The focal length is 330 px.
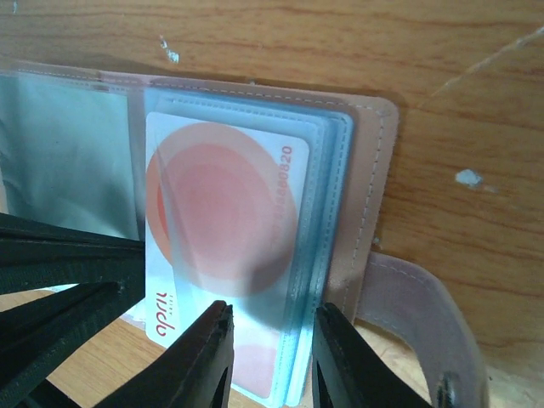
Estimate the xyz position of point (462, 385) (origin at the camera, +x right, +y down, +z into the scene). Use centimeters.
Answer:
(4.4, 4.2, 7.5)

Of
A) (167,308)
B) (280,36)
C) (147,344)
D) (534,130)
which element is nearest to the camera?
(534,130)

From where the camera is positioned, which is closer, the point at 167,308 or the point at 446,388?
the point at 446,388

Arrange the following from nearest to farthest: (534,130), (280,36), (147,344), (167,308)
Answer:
(534,130), (280,36), (167,308), (147,344)

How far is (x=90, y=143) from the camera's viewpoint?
0.13m

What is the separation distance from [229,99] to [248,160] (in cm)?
1.9

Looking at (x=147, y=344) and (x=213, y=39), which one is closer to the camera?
(x=213, y=39)

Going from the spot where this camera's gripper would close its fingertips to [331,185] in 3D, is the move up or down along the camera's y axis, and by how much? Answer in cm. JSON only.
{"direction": "up", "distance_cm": 3.7}

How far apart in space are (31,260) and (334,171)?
0.292 feet

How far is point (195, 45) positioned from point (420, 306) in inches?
3.97

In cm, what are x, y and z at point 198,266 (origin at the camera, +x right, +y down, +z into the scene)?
(-2.4, 2.1, 10.8)

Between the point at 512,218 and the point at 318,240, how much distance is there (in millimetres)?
46

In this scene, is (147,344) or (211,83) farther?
(147,344)

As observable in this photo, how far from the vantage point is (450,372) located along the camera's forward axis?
78 millimetres

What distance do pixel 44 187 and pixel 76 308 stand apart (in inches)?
2.68

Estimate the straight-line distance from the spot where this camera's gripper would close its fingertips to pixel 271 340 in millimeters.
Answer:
12

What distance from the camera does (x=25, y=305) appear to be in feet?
0.40

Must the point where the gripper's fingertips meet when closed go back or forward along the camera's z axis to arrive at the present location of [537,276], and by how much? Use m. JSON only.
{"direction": "back", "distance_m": 0.020}

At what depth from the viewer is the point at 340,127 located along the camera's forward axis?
8.3cm

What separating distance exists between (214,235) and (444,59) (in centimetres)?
7.6

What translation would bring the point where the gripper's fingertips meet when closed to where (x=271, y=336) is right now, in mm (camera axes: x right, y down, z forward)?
(-2, 8, 6)

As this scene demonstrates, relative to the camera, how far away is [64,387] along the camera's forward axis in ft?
0.67

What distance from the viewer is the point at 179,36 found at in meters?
0.11

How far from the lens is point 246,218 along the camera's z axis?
9.5cm

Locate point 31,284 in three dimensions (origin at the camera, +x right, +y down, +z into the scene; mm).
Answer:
(-69, 23, 94)

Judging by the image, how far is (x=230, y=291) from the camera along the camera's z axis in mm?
104

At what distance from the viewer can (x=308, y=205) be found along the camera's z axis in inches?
3.45
